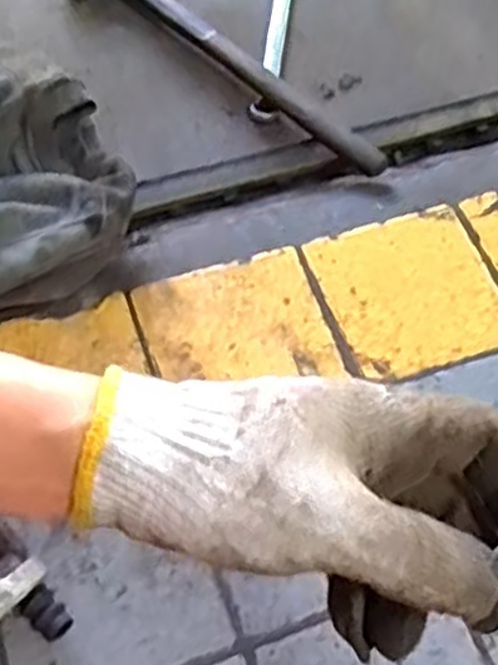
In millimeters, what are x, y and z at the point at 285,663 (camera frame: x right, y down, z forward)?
(25, 225, 574)

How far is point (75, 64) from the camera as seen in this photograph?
89.8 cm

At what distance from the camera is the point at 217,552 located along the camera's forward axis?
0.923 ft

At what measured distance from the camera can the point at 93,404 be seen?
11.43 inches

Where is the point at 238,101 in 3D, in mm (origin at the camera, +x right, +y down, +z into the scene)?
(-10, -235, 857)

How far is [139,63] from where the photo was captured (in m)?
0.89

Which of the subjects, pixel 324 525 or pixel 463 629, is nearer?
pixel 324 525

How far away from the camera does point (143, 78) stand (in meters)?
0.88

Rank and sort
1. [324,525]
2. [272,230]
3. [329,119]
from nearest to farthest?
1. [324,525]
2. [272,230]
3. [329,119]

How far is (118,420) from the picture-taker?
0.28 metres

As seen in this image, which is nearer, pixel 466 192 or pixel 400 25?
pixel 466 192

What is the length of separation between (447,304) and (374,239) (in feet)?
0.29

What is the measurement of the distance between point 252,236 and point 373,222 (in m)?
0.11

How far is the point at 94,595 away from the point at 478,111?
60.6cm

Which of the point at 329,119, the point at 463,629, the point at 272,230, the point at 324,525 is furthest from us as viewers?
the point at 329,119

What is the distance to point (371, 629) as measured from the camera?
0.31 metres

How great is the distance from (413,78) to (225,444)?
0.70 m

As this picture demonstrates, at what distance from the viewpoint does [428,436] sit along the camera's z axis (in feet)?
0.98

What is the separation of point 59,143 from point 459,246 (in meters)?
0.37

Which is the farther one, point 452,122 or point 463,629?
point 452,122

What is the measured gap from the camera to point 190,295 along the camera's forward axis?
0.71 meters

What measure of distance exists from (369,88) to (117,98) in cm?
26.2

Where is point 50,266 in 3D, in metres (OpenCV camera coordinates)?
(-0.156, -0.052, 0.667)
